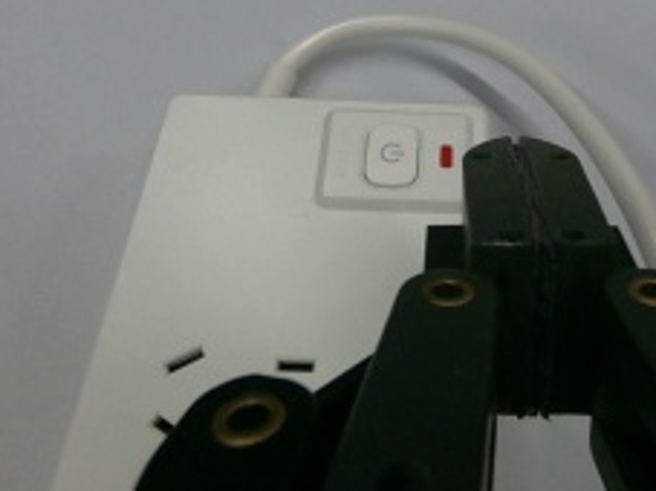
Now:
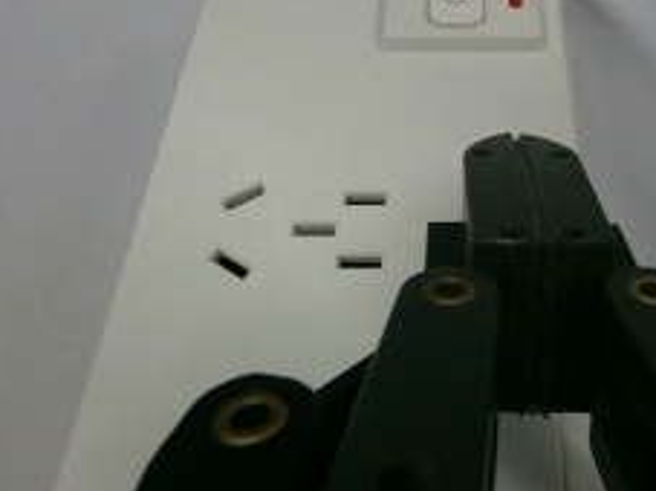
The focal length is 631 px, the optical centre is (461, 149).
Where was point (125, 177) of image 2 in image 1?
[76, 302]
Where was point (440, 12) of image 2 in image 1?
[376, 171]
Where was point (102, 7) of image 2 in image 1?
[59, 114]
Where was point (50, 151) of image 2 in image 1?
[4, 272]
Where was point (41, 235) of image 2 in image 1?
out of view
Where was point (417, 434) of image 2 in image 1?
on the gripper
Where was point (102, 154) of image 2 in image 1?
[55, 277]
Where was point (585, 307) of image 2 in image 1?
on the gripper
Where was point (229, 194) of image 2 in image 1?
[172, 356]
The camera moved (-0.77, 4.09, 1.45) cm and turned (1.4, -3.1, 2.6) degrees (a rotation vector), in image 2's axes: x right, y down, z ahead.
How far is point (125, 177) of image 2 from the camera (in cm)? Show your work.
Match in image 1: (76, 302)
Lens distortion: small
Corrected for the turn = (76, 302) rotated by (-1.4, 3.1, -2.6) degrees = (127, 330)
Disparity in y = 330 - 177 = 153 px
Pixels from centre = 330 - 149 = 181 px
Depth = (focal length * move down - pixels from centre * move ahead) / disparity = (631 * 4.09 - 181 * 1.45) / 153 = (2580.79 - 262.45) / 153 = 2318.34 / 153 = 15.2 cm
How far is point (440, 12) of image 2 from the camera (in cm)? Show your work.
Match in image 1: (376, 171)
Lens distortion: small
Corrected for the turn = (376, 171) rotated by (-1.4, 3.1, -2.6) degrees = (412, 189)
Disparity in y = 189 - 12 = 177 px
Pixels from centre = 189 - 149 = 40 px
Depth = (focal length * move down - pixels from centre * move ahead) / disparity = (631 * 4.09 - 40 * 1.45) / 177 = (2580.79 - 58) / 177 = 2522.79 / 177 = 14.3 cm
